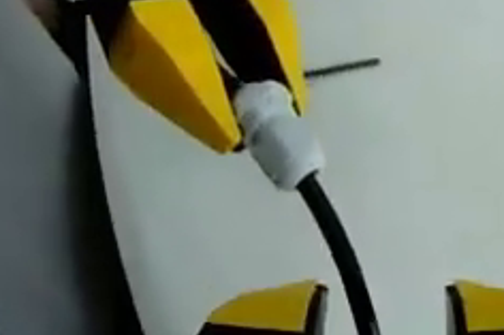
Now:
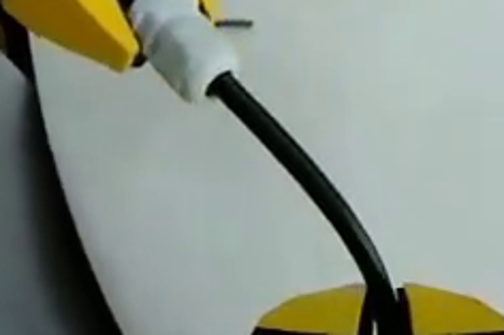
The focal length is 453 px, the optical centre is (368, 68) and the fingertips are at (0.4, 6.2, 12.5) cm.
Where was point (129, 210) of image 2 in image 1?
[167, 218]
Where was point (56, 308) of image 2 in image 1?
[77, 291]
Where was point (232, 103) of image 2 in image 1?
[308, 195]
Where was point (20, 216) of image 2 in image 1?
[55, 203]
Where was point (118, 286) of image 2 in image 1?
[145, 285]
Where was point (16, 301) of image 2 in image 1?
[38, 279]
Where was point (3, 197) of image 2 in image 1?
[43, 184]
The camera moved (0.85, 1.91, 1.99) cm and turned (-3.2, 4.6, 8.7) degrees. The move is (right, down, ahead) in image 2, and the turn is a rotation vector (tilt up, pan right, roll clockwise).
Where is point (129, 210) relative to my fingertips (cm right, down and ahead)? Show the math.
Same point in image 1: (167, 218)
Lens distortion: too large to triangulate
Depth ≈ 24.8 cm
Right of the camera ≈ -15.1 cm
Down from the camera ≈ 9.0 cm
From the fingertips = (right, down, depth) − fingertips = (-15.1, 9.0, 24.8) − (0.4, 6.2, 12.5) = (-15.5, 2.8, 12.3) cm
If I closed now, would that point be between the fingertips? no
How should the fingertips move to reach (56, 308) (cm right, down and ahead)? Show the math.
Same point in image 1: (77, 291)
Lens distortion: too large to triangulate
Depth ≈ 19.2 cm
Right of the camera ≈ -18.4 cm
Down from the camera ≈ 14.2 cm
From the fingertips = (right, down, depth) − fingertips = (-18.4, 14.2, 19.2) − (0.4, 6.2, 12.5) = (-18.8, 8.0, 6.7) cm
If I closed now, would that point be between the fingertips? no
